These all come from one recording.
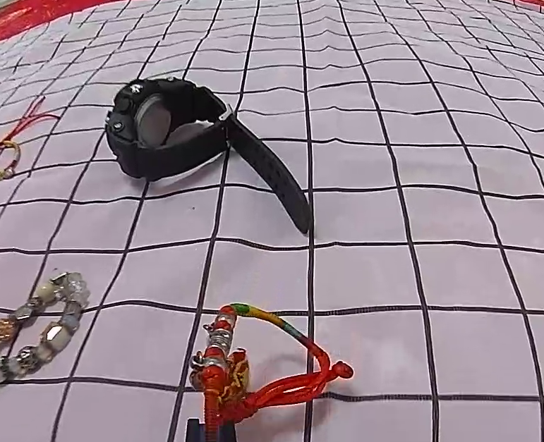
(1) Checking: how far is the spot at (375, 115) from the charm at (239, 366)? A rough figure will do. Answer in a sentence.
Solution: My estimate is 20cm.
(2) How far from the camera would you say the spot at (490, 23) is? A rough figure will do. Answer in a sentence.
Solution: The spot at (490, 23) sits about 45cm away.
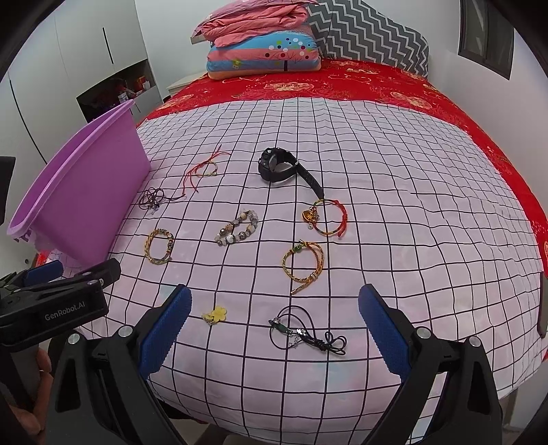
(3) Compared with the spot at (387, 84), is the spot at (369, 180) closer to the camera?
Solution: yes
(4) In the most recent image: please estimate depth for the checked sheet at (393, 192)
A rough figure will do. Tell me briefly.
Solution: About 33cm from the camera.
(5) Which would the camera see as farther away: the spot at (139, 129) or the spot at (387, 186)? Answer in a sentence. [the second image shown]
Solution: It would be the spot at (139, 129).
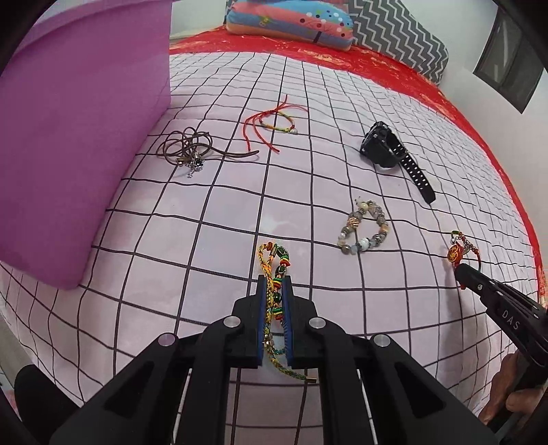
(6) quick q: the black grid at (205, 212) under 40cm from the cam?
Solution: yes
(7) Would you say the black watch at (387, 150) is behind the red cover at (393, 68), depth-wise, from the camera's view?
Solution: no
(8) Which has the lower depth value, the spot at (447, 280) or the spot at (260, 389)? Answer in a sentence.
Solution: It looks like the spot at (260, 389) is nearer.
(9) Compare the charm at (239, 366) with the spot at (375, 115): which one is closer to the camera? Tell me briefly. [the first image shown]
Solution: The charm at (239, 366).
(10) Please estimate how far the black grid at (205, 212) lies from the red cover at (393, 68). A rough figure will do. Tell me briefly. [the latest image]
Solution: 146cm or so.
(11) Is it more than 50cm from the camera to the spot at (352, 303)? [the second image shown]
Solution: no
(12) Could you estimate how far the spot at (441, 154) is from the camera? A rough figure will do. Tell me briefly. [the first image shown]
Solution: Looks like 24cm.
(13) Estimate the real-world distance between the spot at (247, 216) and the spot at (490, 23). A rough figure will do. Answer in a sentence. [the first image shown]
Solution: They're about 45cm apart.
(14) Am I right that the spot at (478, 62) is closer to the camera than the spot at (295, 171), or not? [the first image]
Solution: no
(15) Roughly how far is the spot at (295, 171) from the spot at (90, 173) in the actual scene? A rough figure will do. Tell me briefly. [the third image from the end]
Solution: Roughly 13cm.
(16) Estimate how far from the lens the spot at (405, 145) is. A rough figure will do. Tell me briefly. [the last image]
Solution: 30cm from the camera.
